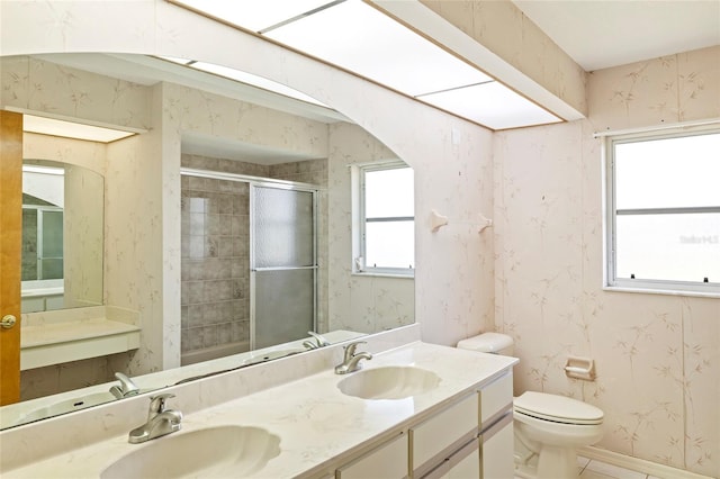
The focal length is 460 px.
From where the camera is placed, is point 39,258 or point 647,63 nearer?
point 39,258

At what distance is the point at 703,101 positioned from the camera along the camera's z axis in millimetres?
2676

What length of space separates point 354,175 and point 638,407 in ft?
7.57

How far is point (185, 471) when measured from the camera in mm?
1312

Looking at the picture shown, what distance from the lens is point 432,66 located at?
7.04 feet

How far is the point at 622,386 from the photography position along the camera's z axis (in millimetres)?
2936

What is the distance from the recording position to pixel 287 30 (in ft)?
5.74

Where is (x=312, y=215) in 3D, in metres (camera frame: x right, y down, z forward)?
(-0.22, -0.11, 2.08)

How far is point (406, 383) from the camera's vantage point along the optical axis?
212 cm

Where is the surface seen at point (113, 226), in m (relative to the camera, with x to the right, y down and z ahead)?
(-0.75, -0.04, 1.40)

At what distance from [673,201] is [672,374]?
1.06m

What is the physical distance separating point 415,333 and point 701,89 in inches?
85.9

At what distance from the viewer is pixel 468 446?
6.26 ft

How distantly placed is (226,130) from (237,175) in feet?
0.55

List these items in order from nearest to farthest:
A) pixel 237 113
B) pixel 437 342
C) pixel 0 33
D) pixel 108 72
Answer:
pixel 0 33, pixel 108 72, pixel 237 113, pixel 437 342

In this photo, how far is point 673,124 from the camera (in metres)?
2.76

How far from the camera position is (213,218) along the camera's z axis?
5.40ft

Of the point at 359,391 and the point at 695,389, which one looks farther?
the point at 695,389

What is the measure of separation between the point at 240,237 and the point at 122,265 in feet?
1.43

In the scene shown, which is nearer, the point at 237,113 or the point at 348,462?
the point at 348,462

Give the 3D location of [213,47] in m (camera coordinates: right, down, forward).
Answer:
(-0.52, -0.68, 1.63)

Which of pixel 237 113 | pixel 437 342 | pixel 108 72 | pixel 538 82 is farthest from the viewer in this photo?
pixel 437 342

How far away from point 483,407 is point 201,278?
130cm
